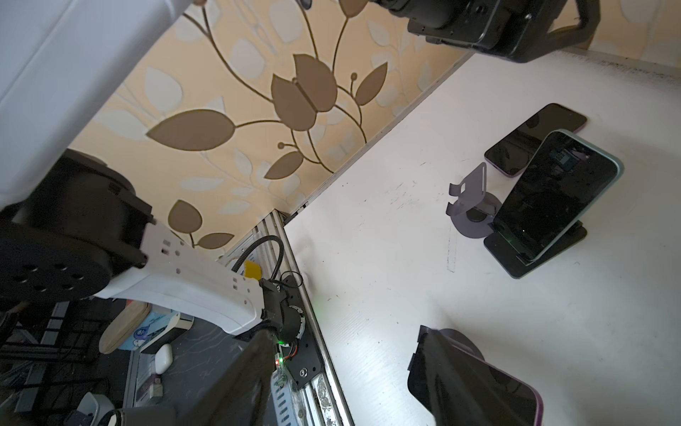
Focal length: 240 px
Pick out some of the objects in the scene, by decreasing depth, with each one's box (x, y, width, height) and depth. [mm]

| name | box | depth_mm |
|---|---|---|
| yellow plastic object | [244, 260, 18, 20] | 579 |
| gray phone stand | [446, 162, 56, 77] | 409 |
| black phone stand | [483, 221, 104, 58] | 359 |

